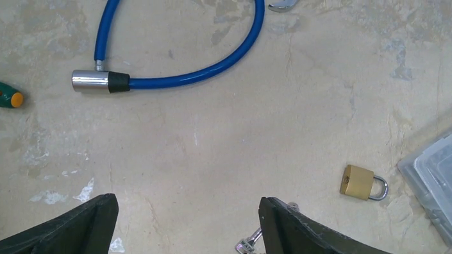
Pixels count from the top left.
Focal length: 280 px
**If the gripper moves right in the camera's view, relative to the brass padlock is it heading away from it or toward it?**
Toward it.

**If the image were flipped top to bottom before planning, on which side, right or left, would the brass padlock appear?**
Right.

